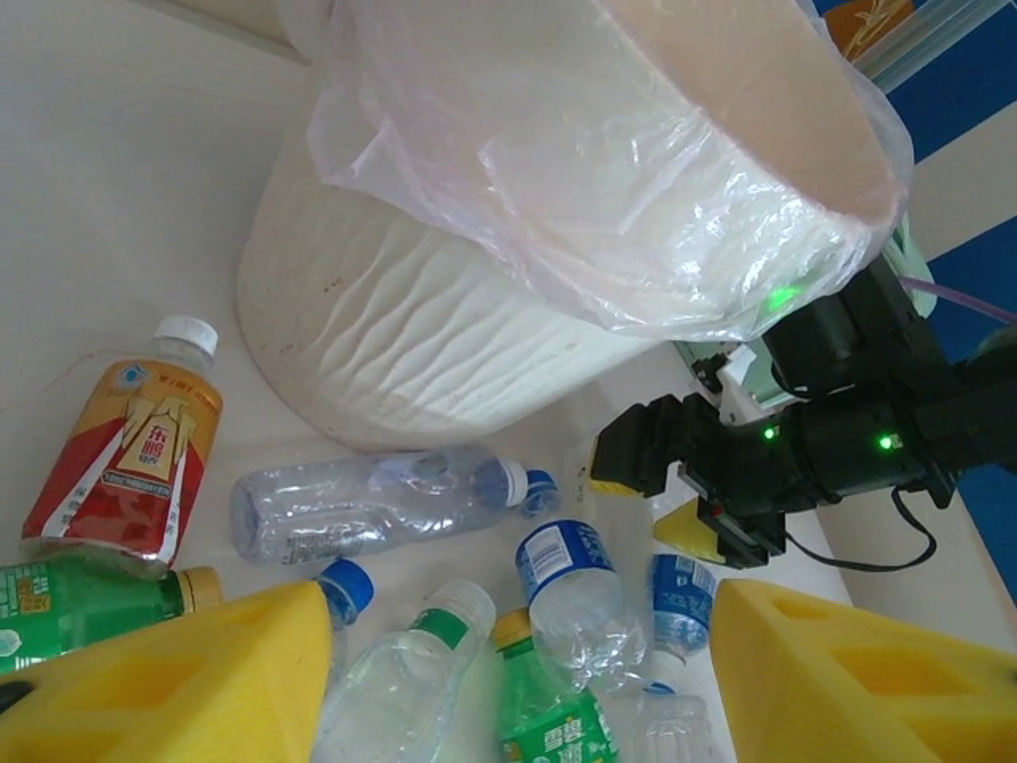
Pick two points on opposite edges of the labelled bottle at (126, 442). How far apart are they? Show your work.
True size ≈ 5.8 cm
Edges: (80, 419), (200, 480)
Size in pixels = √((200 − 80)² + (480 − 419)²) = 135 px
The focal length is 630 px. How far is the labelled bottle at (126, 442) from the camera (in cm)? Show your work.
Depth = focal length × true size ÷ size in pixels = 630 × 5.8 ÷ 135 = 27.1 cm
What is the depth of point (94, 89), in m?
0.41
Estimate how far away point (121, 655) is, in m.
0.07
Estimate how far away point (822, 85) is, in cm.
30.1
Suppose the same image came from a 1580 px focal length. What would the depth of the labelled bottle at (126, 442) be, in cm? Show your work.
Depth = focal length × true size ÷ size in pixels = 1580 × 5.8 ÷ 135 = 67.9 cm
